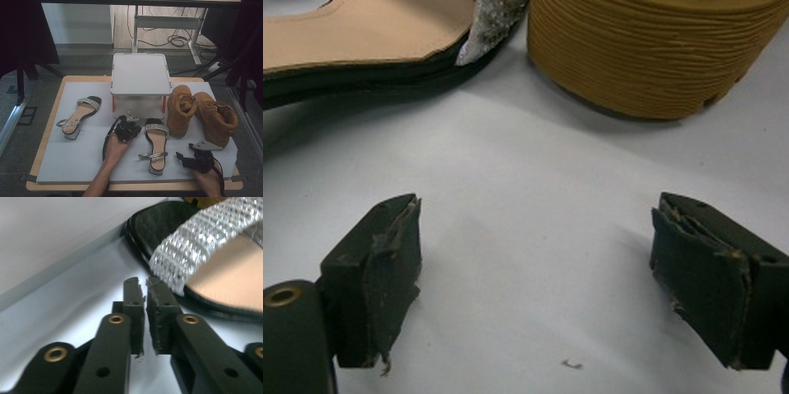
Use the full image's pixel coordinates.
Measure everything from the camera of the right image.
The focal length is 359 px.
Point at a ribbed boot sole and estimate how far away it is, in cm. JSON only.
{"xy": [651, 53], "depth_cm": 10.9}
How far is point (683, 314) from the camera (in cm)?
8.2
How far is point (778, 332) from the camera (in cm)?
6.2
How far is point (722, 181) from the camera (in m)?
0.121
